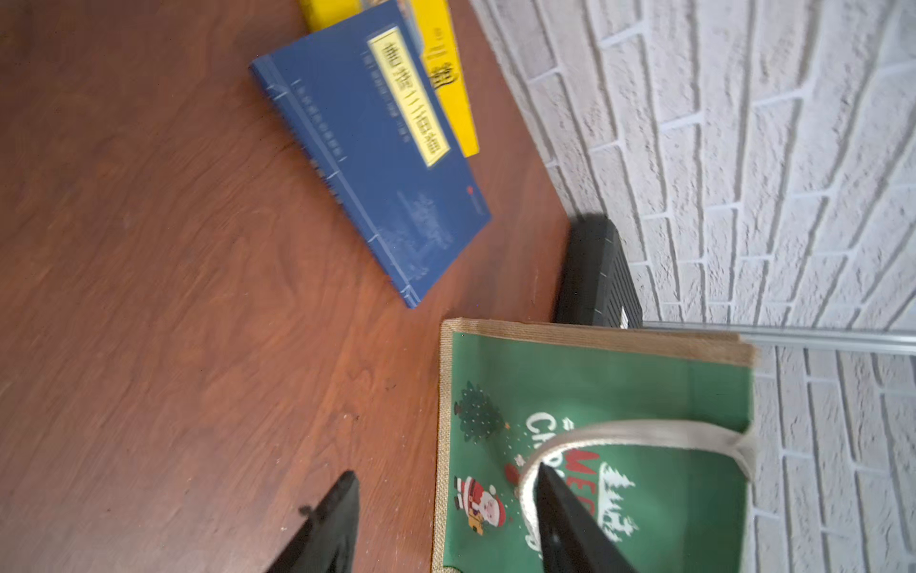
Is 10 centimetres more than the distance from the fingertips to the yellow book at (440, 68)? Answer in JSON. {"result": false}
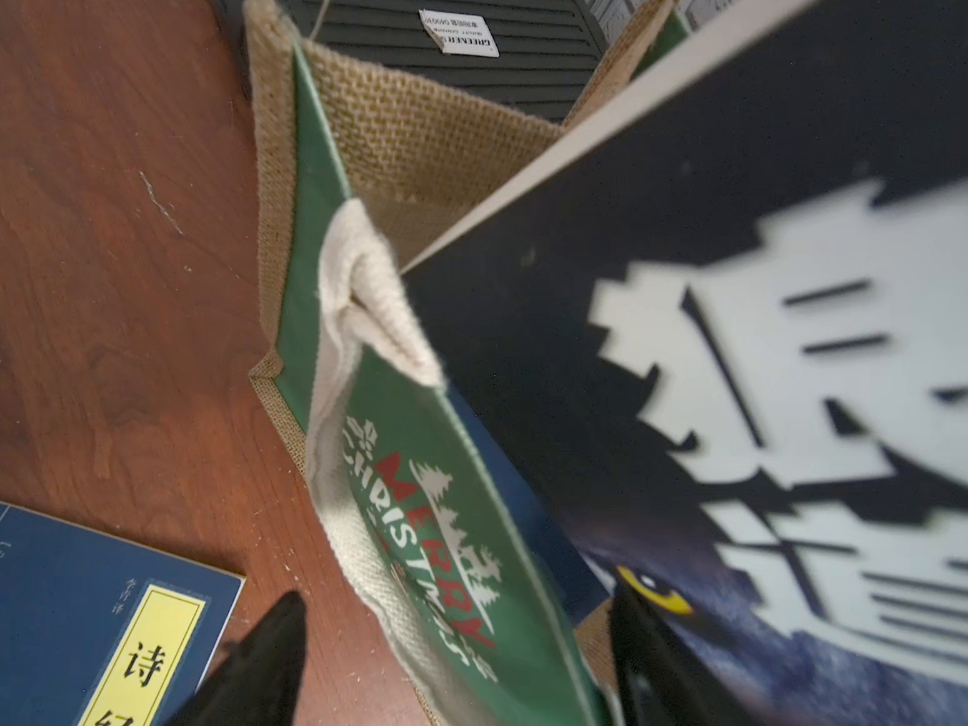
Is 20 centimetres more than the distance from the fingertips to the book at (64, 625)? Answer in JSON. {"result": false}
